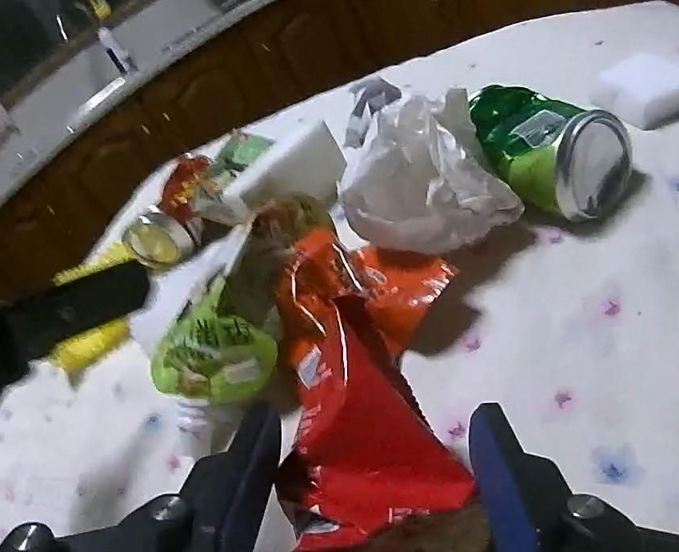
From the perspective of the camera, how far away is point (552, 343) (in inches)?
6.83

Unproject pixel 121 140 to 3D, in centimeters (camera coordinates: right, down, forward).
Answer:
(-61.0, -37.6, 123.9)

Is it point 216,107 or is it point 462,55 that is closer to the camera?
point 462,55

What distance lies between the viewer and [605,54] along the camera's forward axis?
0.315m

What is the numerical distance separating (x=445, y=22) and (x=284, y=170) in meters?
1.031

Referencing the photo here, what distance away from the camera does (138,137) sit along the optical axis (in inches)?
49.51

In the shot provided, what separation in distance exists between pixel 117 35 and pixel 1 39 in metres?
0.523

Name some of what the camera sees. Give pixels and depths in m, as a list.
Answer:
- green can [553,162]: 0.194 m
- red snack bag [369,483]: 0.104 m

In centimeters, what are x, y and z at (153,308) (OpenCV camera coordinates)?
(-13.4, 2.3, 33.7)

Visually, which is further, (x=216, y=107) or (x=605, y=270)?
(x=216, y=107)

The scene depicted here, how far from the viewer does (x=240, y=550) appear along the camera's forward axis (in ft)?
0.254

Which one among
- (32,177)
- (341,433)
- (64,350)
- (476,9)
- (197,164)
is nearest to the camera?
(341,433)

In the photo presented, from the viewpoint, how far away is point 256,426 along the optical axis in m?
0.107

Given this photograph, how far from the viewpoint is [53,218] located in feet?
3.985

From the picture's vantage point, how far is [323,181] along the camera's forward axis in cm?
32.7

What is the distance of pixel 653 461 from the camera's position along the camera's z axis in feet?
0.399

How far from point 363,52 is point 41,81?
1175mm

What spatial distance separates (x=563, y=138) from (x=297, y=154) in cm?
17.2
